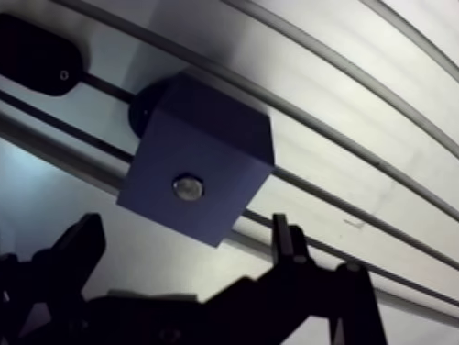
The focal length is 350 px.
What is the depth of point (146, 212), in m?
0.219
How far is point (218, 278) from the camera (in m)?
0.346
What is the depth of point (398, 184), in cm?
28.8
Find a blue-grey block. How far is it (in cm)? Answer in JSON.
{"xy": [205, 140], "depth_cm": 19.1}
